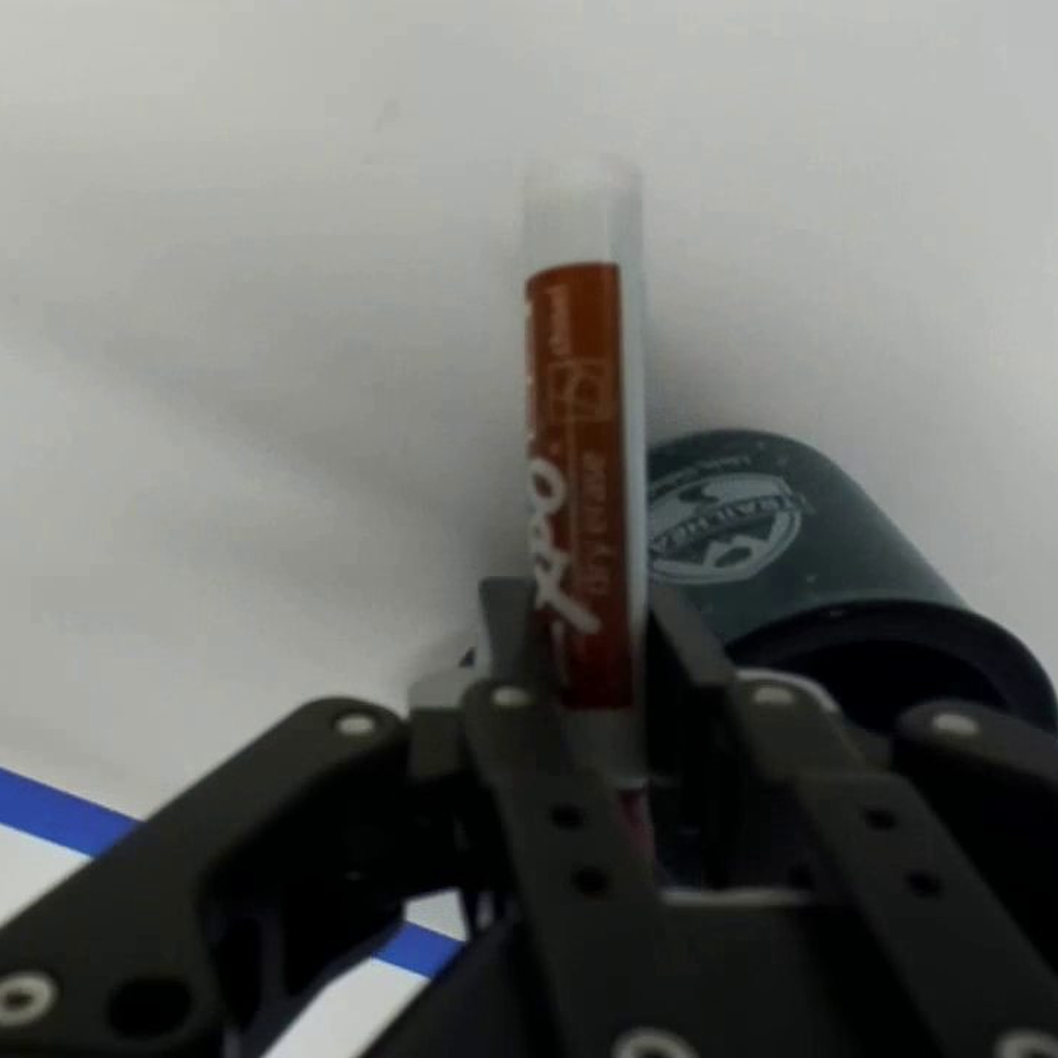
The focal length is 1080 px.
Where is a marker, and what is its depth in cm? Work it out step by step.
Location: (584, 288)
Edges: (529, 504), (644, 502)
Apparent size = √((644 − 529)² + (504 − 502)²) = 115 px
Real size ≈ 1.6 cm
Depth = focal length × real size / apparent size = 1080 × 1.6 / 115 = 15.0 cm
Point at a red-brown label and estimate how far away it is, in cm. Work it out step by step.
Location: (578, 413)
Edges: (566, 266), (592, 709)
Apparent size = √((592 − 566)² + (709 − 266)²) = 444 px
Real size ≈ 6.2 cm
Depth = focal length × real size / apparent size = 1080 × 6.2 / 444 = 15.1 cm
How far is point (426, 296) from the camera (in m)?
0.27
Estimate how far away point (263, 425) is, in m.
0.29
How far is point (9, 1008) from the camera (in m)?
0.08
